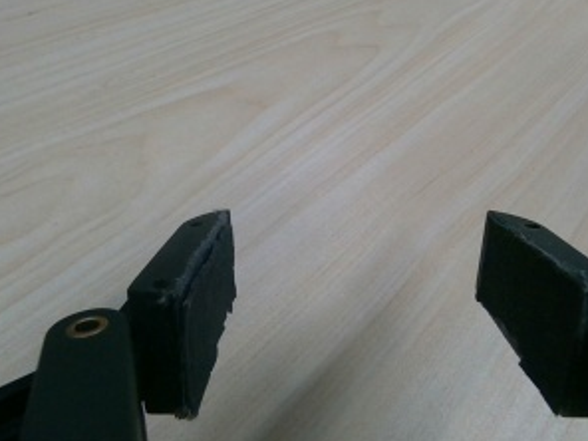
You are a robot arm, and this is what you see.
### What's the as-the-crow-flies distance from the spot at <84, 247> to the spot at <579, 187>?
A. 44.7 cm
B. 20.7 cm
B. 20.7 cm

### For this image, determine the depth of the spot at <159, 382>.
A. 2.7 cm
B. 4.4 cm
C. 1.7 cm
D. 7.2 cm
D. 7.2 cm

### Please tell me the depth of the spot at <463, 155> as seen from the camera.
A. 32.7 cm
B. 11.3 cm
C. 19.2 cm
C. 19.2 cm

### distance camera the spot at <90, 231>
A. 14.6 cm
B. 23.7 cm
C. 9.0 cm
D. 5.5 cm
A. 14.6 cm

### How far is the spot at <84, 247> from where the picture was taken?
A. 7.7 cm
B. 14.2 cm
B. 14.2 cm

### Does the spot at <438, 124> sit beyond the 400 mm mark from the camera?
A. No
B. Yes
A. No

